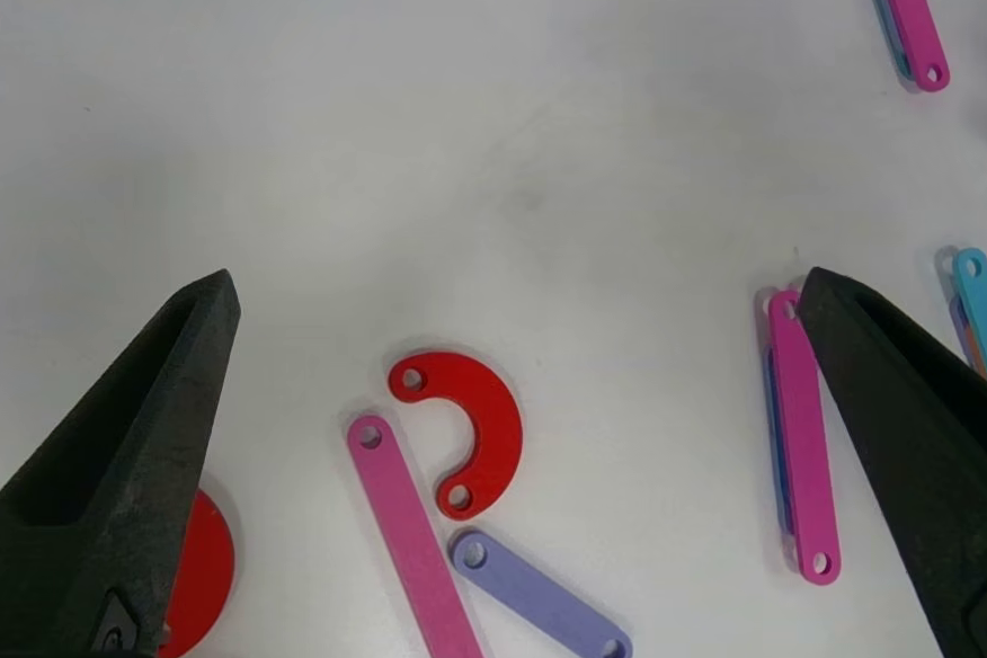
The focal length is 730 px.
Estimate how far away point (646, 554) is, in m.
0.31
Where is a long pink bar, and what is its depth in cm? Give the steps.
Position in the image: (797, 371)
Opposite edges: (784, 290), (820, 583)
Apparent size = sqrt((820 - 784)^2 + (583 - 290)^2) = 295 px
True size ≈ 13.0 cm
Distance = focal length * true size / apparent size = 730 * 13.0 / 295 = 32.2 cm
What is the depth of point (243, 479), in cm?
27.8
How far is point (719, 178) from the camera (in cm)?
34.4
